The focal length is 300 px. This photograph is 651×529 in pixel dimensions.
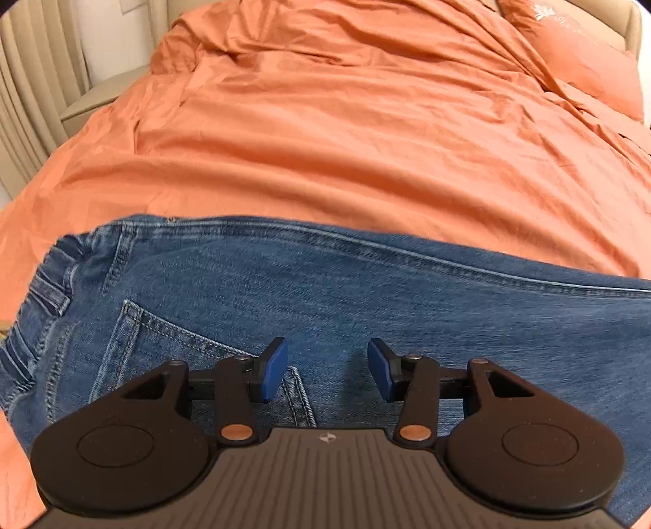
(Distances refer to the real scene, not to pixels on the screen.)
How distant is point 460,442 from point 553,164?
0.41 m

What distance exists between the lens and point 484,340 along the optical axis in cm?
17.3

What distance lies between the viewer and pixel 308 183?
0.24 metres

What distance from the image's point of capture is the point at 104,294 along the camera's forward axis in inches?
6.54

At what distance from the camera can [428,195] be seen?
0.25m

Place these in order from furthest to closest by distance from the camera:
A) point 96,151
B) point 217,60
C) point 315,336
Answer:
point 217,60
point 96,151
point 315,336

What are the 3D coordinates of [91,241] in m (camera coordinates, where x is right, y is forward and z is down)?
(-0.173, 0.176, -0.022)

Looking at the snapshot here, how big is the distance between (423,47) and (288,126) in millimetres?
407

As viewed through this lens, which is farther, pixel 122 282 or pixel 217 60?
pixel 217 60

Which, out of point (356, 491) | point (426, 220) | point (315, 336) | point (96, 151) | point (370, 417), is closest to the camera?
point (356, 491)

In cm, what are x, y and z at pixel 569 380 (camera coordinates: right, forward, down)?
(18.1, 15.8, 8.0)

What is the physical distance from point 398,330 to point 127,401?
0.15 m

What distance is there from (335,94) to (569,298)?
0.38m

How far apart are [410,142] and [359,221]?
0.484 ft

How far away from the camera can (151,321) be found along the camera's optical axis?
0.15 m

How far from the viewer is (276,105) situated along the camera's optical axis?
0.35 metres

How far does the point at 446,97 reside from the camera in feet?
1.27

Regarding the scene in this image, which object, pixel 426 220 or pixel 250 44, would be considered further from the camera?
pixel 250 44

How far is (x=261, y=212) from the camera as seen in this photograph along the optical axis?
0.24 m

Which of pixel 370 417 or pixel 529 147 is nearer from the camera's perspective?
pixel 370 417

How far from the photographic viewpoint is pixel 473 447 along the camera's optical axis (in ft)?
0.17

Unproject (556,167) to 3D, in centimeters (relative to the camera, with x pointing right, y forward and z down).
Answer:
(30.4, 29.4, -13.7)

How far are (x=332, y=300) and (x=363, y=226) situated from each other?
7.8cm
